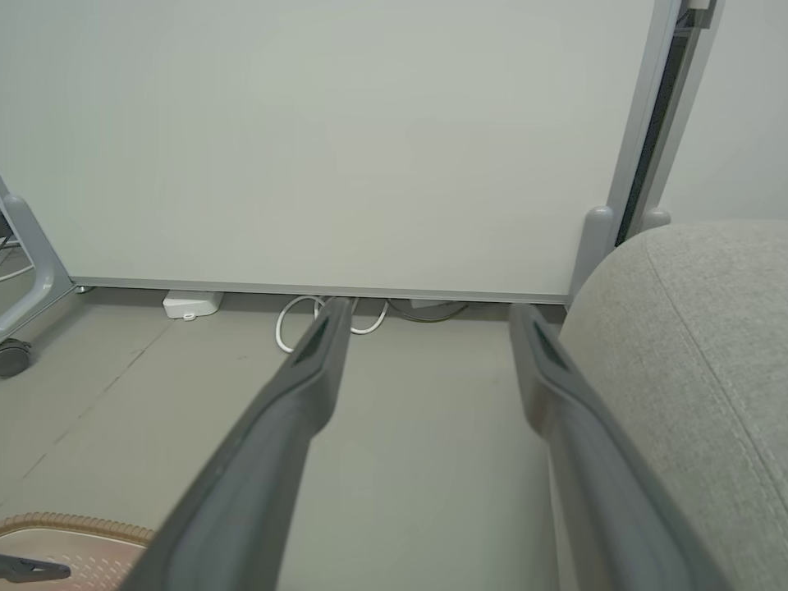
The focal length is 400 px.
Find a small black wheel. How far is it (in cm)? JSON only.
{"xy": [6, 359], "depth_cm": 63.8}
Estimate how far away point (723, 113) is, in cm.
50.4
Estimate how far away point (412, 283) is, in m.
0.70
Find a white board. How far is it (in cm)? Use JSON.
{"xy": [322, 124], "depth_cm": 55.2}
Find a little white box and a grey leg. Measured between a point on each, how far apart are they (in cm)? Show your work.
Little white box: at (191, 303), depth ≈ 76.7 cm
Grey leg: at (40, 260), depth ≈ 71.2 cm
Gap across the image ≈ 26.8 cm
Depth gap = 76.7 - 71.2 = 5.5 cm
Distance = √(gap across the image² + depth gap²) = √(26.8² + 5.5²) = 27.4 cm
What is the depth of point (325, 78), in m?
0.52
